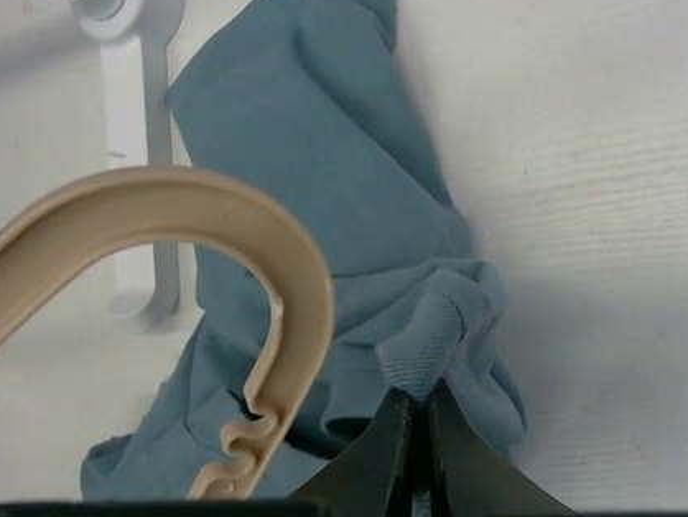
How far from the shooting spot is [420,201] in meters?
0.295

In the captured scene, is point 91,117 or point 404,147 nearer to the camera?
point 404,147

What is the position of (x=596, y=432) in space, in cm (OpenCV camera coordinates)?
(11.5, 7.9, 28.0)

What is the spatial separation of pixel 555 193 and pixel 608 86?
0.171 ft

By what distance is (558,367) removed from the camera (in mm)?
288

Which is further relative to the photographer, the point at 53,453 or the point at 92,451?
the point at 53,453

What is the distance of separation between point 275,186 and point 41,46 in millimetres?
219

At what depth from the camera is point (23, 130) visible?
446mm

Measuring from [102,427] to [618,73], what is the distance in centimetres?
35.6

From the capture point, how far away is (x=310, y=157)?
0.312 metres

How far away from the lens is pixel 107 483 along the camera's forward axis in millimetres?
325

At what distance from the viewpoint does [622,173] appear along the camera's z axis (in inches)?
10.88

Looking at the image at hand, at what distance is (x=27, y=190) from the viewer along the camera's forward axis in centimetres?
44.5

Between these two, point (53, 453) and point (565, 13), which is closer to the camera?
point (565, 13)

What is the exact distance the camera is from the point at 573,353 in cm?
28.5

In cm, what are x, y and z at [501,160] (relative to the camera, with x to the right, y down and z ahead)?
(7.4, -4.6, 30.2)

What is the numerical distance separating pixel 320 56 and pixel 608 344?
19.3cm
